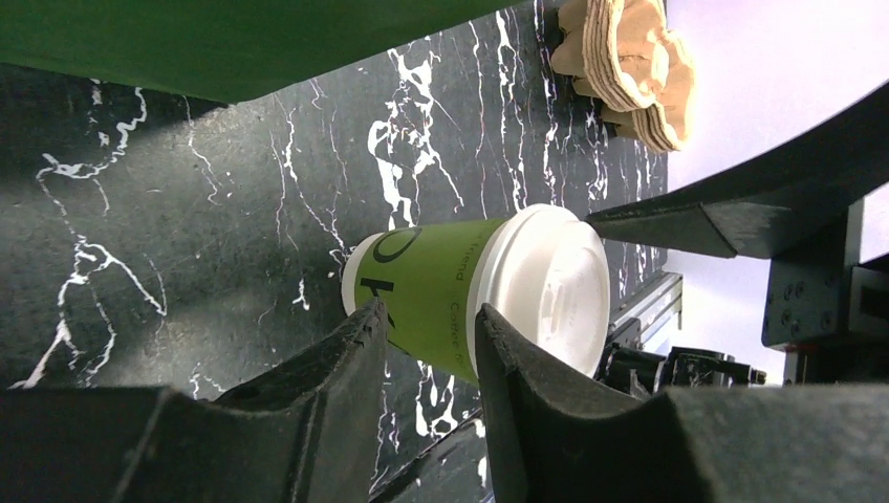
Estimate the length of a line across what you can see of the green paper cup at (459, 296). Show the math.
Actual size ≈ 13.3 cm
Endpoints: (344, 304), (608, 287)
Size in the image = √((608 - 344)² + (304 - 287)²) = 265 px
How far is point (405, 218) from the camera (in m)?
0.28
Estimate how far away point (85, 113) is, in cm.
15.9
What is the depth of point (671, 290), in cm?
70.2
